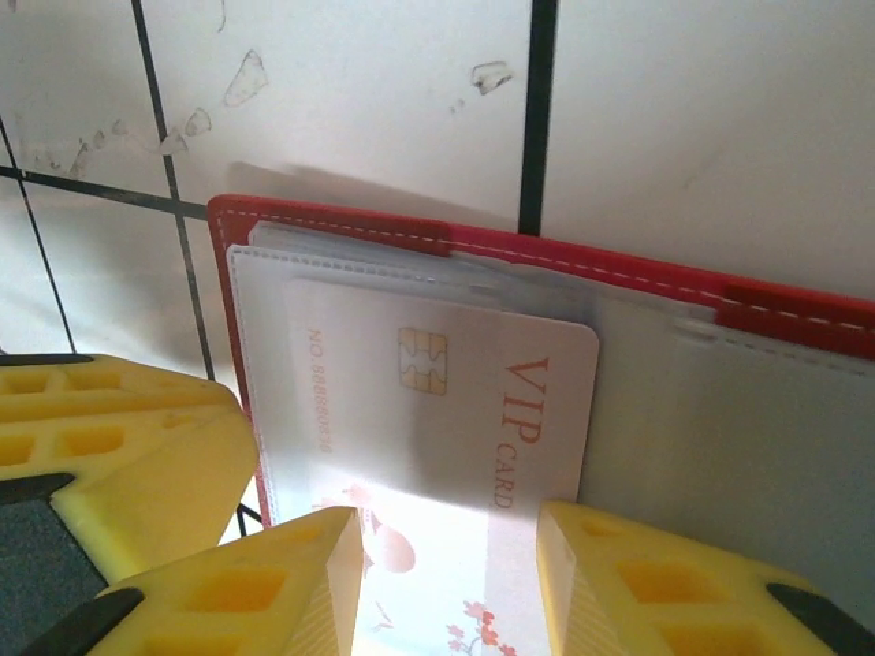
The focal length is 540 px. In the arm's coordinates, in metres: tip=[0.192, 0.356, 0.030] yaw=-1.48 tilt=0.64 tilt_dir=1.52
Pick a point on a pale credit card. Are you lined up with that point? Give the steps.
Pale credit card: at (442, 410)
Spot straight below the gripper: (479, 502)
Error right in the picture ≈ -0.007 m
Error up in the picture ≈ 0.018 m
Picture right, in the arm's axes = (cos(yaw), sin(yaw)) = (cos(-1.48), sin(-1.48)) = (0.091, -0.996)
Picture up, in the arm's axes = (-sin(yaw), cos(yaw)) = (0.996, 0.091)
Move = error right · picture right + error up · picture up = -0.007 · (0.091, -0.996) + 0.018 · (0.996, 0.091) = (0.017, 0.009) m
Goal = tip + move = (0.192, 0.356) + (0.017, 0.009) = (0.209, 0.365) m
Distance to move = √(0.017² + 0.009²) = 0.019 m
Lined up (within 0.02 m)? 0.019 < 0.02, so yes
